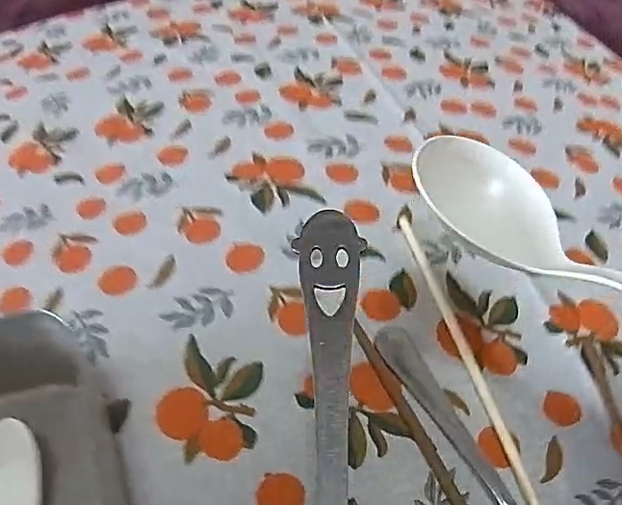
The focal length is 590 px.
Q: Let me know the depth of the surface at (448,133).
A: 0.418 meters
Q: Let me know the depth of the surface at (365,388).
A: 0.269 meters
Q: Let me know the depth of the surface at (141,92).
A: 0.450 meters
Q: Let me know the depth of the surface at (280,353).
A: 0.282 meters
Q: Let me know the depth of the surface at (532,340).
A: 0.292 meters
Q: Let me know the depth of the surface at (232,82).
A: 0.460 meters
